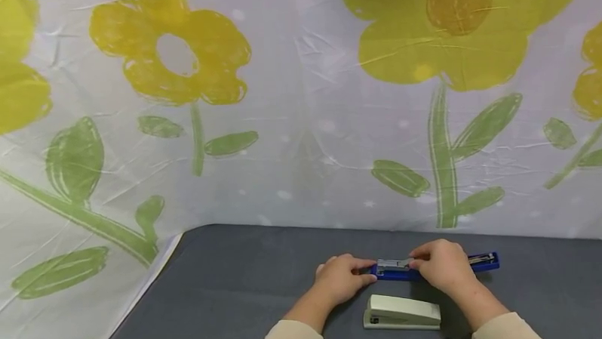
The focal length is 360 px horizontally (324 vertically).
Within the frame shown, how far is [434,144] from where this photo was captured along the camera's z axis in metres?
0.545

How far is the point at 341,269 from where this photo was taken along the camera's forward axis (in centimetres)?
57.8

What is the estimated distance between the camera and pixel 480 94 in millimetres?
474

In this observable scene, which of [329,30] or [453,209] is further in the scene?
[453,209]

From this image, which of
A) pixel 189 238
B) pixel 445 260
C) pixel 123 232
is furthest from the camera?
pixel 189 238

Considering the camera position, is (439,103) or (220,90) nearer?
(439,103)

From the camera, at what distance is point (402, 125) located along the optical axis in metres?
0.531

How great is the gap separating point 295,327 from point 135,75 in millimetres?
416

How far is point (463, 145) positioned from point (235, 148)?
1.224ft

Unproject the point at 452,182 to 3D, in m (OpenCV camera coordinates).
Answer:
(0.264, 0.024, 0.601)

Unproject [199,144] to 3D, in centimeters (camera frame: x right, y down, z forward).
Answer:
(-15.9, -4.4, 64.2)

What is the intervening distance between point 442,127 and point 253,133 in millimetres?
294

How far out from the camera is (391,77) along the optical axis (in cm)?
48.2

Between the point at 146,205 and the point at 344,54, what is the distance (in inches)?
17.08

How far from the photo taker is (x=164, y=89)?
0.574m

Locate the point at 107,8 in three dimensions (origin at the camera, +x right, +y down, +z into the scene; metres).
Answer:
(-0.215, -0.204, 0.485)

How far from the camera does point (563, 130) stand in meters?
0.493

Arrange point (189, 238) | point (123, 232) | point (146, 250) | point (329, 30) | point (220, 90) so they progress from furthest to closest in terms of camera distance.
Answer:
point (189, 238) > point (146, 250) > point (123, 232) > point (220, 90) > point (329, 30)

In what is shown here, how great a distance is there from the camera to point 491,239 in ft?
2.258

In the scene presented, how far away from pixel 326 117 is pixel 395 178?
0.172 metres

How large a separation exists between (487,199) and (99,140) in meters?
0.608

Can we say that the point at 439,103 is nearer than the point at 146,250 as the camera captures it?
Yes

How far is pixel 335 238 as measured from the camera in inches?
28.65
